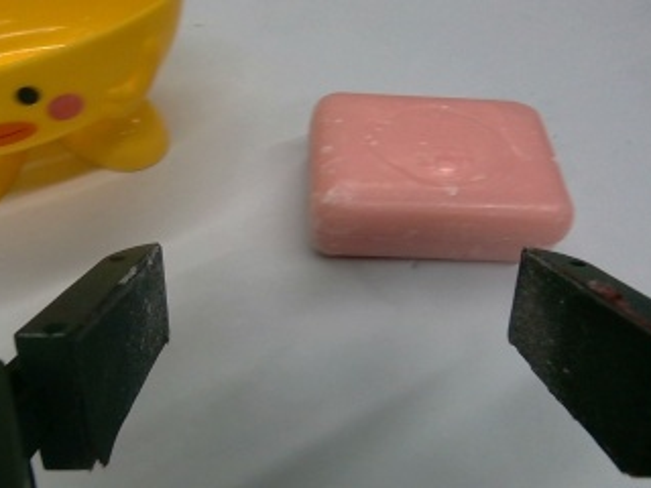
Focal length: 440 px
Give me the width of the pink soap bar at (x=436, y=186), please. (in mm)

53 millimetres

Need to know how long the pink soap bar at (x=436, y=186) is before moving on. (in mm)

75 millimetres

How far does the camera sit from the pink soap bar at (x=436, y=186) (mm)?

127 millimetres

